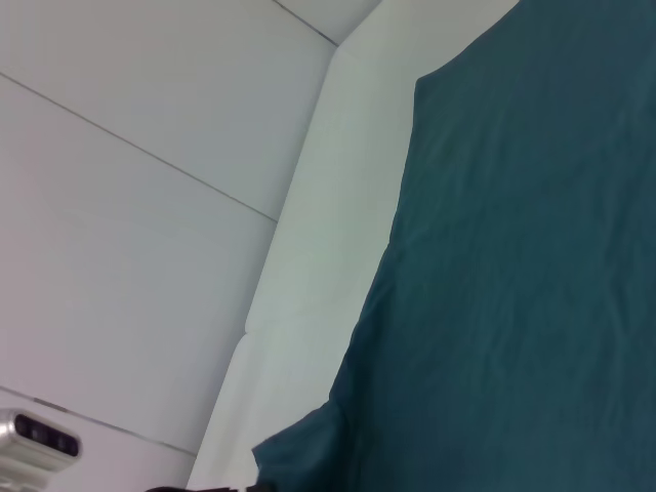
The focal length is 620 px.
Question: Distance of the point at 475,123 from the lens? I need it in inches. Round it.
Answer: 24 in.

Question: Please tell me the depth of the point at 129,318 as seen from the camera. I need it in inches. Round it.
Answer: 35 in.

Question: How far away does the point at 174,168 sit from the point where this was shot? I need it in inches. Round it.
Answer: 38 in.

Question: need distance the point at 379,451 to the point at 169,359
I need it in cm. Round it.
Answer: 49 cm.

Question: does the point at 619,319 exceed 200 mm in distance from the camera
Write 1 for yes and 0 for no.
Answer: 1

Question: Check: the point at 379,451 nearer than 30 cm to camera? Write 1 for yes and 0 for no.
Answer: 0

